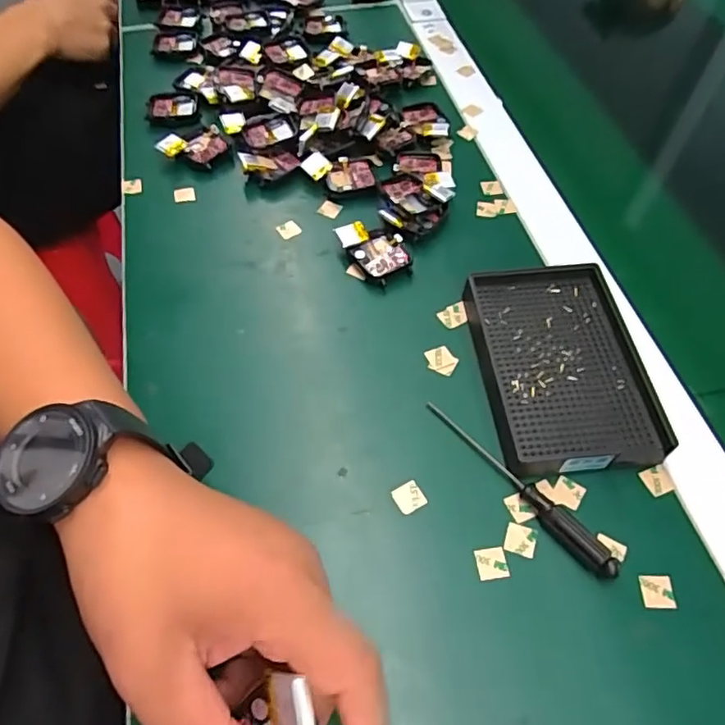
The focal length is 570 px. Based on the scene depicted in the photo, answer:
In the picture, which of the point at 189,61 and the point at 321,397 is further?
the point at 189,61

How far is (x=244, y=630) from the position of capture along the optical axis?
0.196 m

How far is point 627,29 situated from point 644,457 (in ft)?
5.404

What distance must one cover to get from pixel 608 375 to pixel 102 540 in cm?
28.7

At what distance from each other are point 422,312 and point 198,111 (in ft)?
0.943

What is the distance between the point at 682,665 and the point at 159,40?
2.144 ft

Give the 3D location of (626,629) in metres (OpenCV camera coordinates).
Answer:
(0.129, 0.131, 0.278)

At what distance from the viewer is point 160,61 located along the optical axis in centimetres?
55.4

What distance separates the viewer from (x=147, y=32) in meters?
0.583

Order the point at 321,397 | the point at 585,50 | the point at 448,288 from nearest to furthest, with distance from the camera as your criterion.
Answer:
the point at 321,397 → the point at 448,288 → the point at 585,50

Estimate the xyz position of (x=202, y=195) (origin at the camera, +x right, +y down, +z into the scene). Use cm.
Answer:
(-12.9, -13.5, 45.8)

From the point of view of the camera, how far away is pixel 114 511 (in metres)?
0.212

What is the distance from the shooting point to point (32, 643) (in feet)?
0.803

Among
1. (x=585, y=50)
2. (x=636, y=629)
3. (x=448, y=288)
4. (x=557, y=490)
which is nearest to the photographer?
(x=636, y=629)

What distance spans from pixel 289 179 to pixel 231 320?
0.144m

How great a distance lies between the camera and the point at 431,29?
61.0 cm

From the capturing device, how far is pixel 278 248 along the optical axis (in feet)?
1.388

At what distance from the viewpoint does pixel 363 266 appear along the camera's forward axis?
40.4 centimetres

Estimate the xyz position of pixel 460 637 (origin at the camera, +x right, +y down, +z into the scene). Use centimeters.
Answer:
(4.8, 13.5, 27.9)

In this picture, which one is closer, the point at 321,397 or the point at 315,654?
the point at 315,654

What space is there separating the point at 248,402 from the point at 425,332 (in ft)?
0.409

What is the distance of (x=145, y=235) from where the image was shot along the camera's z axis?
429 mm
